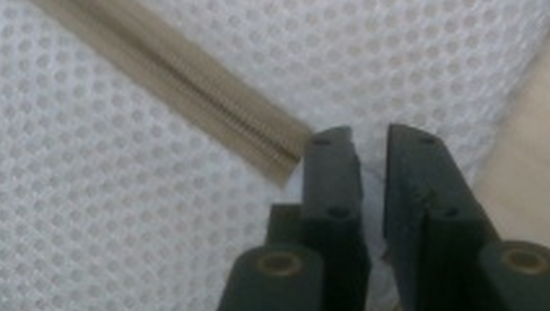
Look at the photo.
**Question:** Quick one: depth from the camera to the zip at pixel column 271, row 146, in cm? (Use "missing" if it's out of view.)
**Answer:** 9.9cm.

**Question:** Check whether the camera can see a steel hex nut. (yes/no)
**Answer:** No.

